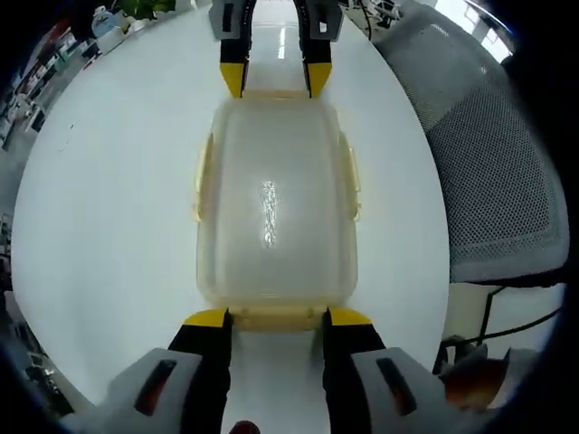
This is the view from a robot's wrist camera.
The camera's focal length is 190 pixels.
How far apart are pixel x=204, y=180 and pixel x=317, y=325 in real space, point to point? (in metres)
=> 0.130 m
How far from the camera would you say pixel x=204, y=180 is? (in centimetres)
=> 13.4 cm
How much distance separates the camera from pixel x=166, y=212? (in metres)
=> 0.135 m
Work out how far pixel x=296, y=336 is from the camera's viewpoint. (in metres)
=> 0.119 m
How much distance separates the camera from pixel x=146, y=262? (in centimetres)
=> 12.5 cm
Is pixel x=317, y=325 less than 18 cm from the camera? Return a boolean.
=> True
